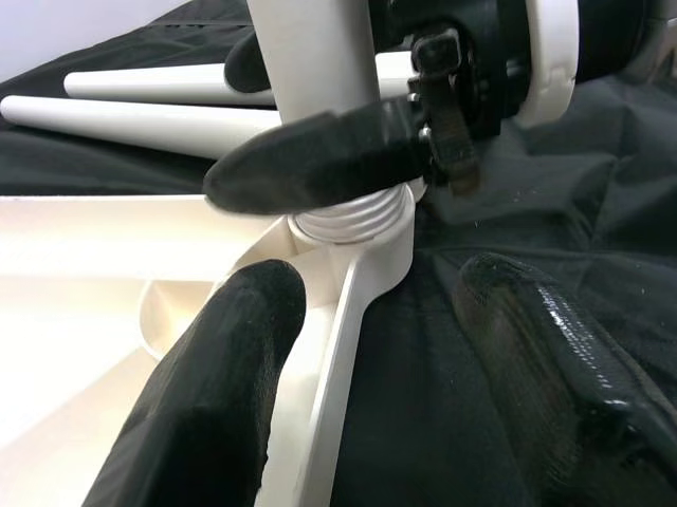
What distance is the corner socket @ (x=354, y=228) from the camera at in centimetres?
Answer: 17.2
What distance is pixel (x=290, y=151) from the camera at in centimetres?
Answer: 12.4
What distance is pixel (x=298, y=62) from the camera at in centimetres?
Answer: 13.4
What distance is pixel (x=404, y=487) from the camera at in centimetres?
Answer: 14.7
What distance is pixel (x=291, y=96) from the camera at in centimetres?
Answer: 14.4
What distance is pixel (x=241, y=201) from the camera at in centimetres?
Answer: 13.6
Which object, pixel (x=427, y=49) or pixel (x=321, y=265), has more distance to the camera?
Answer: pixel (x=321, y=265)
